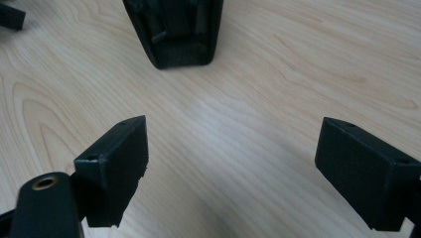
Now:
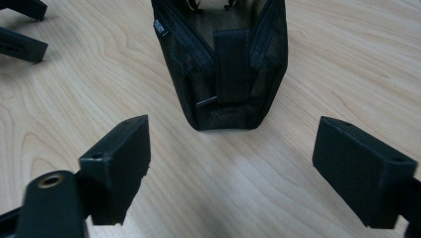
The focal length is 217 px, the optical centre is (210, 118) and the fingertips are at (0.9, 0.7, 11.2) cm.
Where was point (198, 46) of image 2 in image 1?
out of view
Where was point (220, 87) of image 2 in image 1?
[165, 20]
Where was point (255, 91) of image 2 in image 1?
[199, 27]
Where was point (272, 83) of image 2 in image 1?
[211, 18]
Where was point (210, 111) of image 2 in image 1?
[167, 48]
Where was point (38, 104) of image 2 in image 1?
[22, 62]
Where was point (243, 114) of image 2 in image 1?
[195, 51]
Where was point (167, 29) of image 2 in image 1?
out of view
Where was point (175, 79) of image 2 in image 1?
[133, 19]
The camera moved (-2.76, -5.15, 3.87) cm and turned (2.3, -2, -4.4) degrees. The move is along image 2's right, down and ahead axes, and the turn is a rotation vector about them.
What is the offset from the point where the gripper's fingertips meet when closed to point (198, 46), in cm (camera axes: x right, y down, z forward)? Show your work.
In image 1: out of view, so can't triangulate
Depth by eye ≈ 12.5 cm
Right of the camera = (x − centre x) × depth ÷ focal length = (198 − 210) × 12.5 ÷ 217 = -0.7 cm
Down from the camera = (y − centre y) × depth ÷ focal length = (46 − 118) × 12.5 ÷ 217 = -4.1 cm
From the fingertips = (right, down, depth) − fingertips = (-0.7, -4.1, 12.5) − (0.9, 0.7, 11.2) = (-1.6, -4.8, 1.3) cm
Is that point where the fingertips would close? no
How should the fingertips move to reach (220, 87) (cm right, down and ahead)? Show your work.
In image 1: (165, 20)
Lens distortion: small
With the camera's turn undone = (165, 20) rotated by (-2.3, 2, 4.4) degrees = (181, 28)
Shift in y = 28 − 87 = -59 px
Pixels from centre = 28 − 118 = -90 px
Depth = (focal length × move down − pixels from centre × move ahead) ÷ shift = (217 × (-5.15) − (-90) × 3.87) ÷ (-59) = (-1117.55 − (-348.3)) ÷ (-59) = -769.25 ÷ (-59) = 13.0 cm
Right of the camera = (x − centre x) × depth ÷ focal length = (220 − 210) × 13.0 ÷ 217 = 0.6 cm
Down from the camera = (y − centre y) × depth ÷ focal length = (87 − 118) × 13.0 ÷ 217 = -1.9 cm
From the fingertips = (right, down, depth) − fingertips = (0.6, -1.9, 13.0) − (0.9, 0.7, 11.2) = (-0.3, -2.6, 1.8) cm
Is that point where the fingertips would close? no
